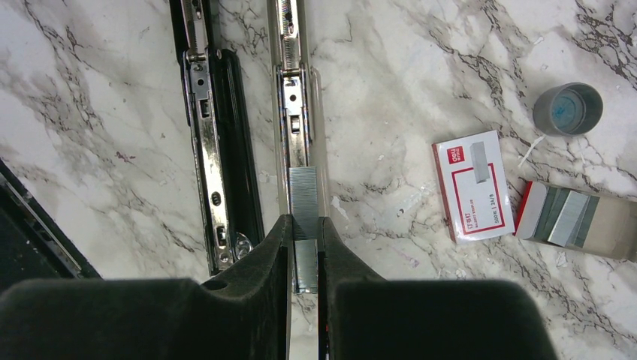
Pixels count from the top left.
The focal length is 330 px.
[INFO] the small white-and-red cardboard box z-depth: 20.9 cm
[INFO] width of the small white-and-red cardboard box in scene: 4.1 cm
